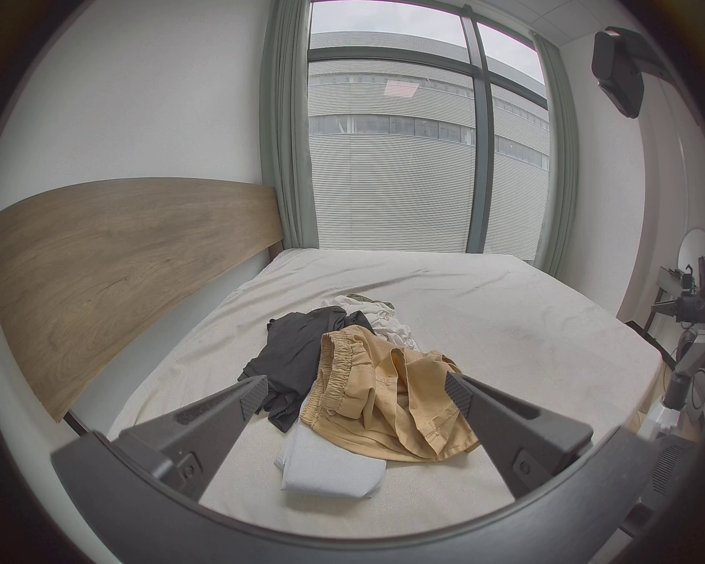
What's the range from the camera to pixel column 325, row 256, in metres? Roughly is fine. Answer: 1.24 metres.
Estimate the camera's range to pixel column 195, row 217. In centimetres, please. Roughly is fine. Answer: 55 centimetres.
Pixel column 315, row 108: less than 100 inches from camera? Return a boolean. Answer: True
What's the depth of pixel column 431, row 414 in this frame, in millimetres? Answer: 264 millimetres.
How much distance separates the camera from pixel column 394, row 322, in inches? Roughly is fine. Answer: 20 inches.
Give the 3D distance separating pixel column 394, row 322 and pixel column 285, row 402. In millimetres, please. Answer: 329 millimetres.
